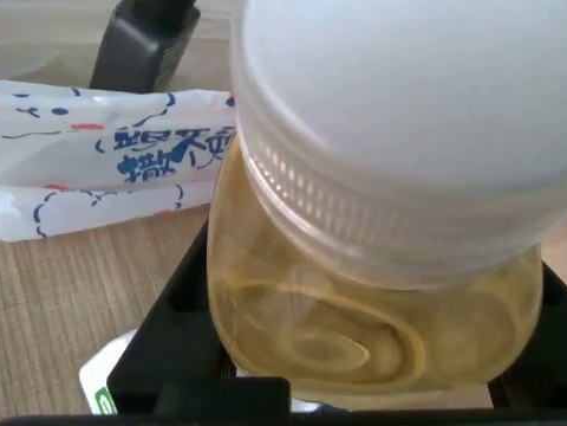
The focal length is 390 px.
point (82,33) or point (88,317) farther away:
point (82,33)
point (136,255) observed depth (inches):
10
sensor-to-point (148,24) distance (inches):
9
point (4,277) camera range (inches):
8
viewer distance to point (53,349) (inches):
8
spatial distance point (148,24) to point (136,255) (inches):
6
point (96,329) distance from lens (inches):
9
